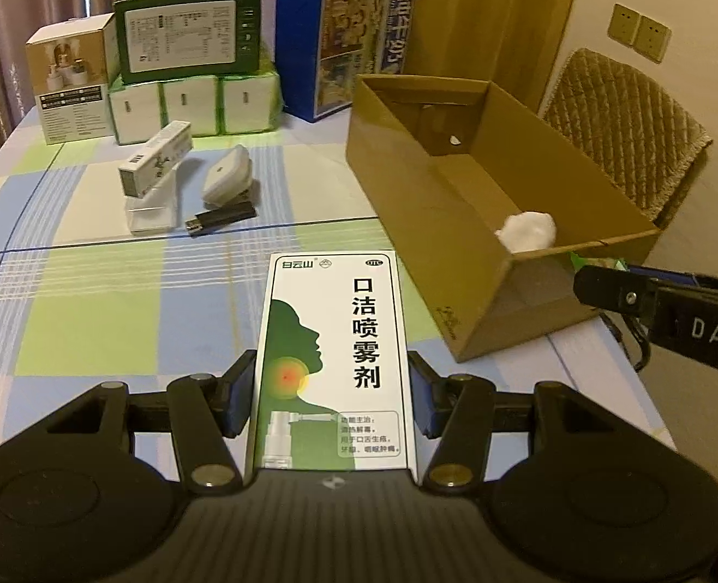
[request] Measure how far the worktop at (x=71, y=296) and the mouth-spray box at (x=330, y=350) are from each other. Report lengths in cm. No need to be exact. Answer in a sentence.
[reply] In the real scene, the worktop at (x=71, y=296) and the mouth-spray box at (x=330, y=350) are separated by 34 centimetres, point to point.
[request] Between point (x=510, y=458) and the USB stick at (x=221, y=217), how far is it, in cm? No need to be exact. Answer in a sentence.
[reply] From the USB stick at (x=221, y=217) to point (x=510, y=458) it is 37 centimetres.
[request] Does the mouth-spray box at (x=330, y=350) lie beyond 7 centimetres of the camera? Return a boolean.
[reply] True
